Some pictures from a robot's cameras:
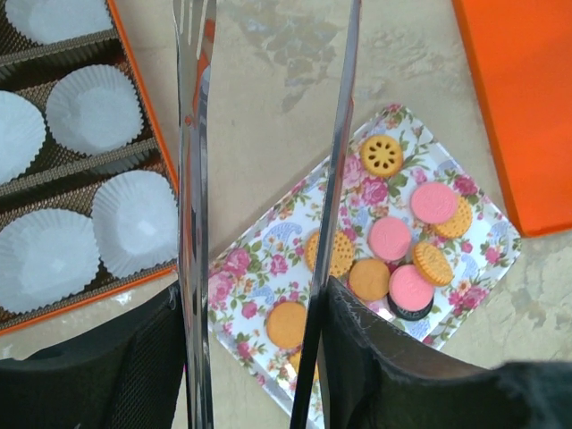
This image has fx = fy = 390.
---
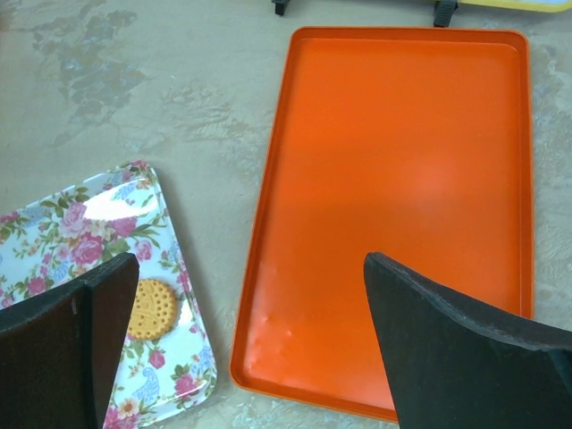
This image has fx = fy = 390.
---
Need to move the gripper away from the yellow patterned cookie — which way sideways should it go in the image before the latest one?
Left

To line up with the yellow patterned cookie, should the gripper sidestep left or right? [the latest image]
Left

